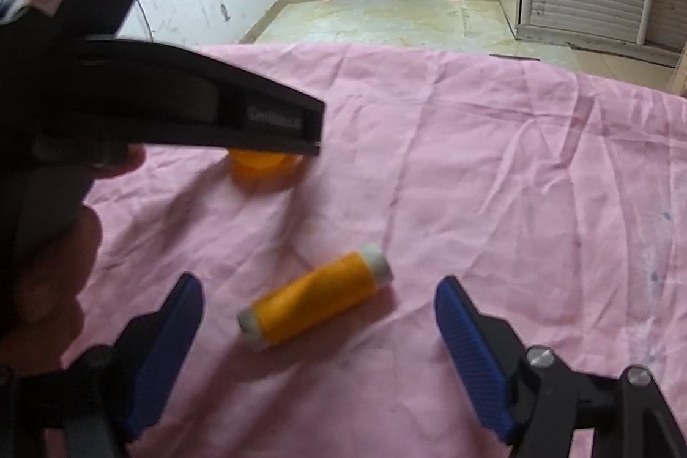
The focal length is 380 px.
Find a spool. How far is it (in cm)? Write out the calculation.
Position in the image: (341, 285)
Opposite edges: (243, 335), (387, 261)
Span in pixels = sqrt((387 - 243)^2 + (335 - 261)^2) = 162 px
Real span: about 5.6 cm
Depth = focal length * real span / span in pixels = 380 * 5.6 / 162 = 13.1 cm
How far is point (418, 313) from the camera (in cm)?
12.7
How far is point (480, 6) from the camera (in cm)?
196.3
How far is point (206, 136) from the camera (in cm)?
8.3
